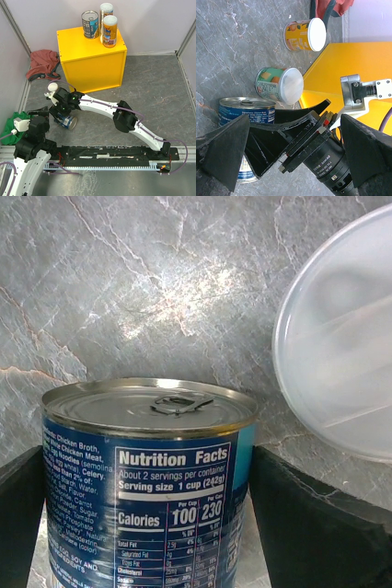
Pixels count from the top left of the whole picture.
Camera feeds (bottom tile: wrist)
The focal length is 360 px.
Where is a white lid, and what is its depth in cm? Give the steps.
Location: (360, 333)
Edges: (359, 218), (359, 457)
Size in the image = 457 - 218 = 239 px
Physical size: about 6.3 cm
Depth = focal length * physical size / size in the image = 360 * 6.3 / 239 = 9.5 cm
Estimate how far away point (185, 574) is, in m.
0.12
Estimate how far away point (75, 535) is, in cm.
11.7
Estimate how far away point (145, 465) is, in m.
0.11
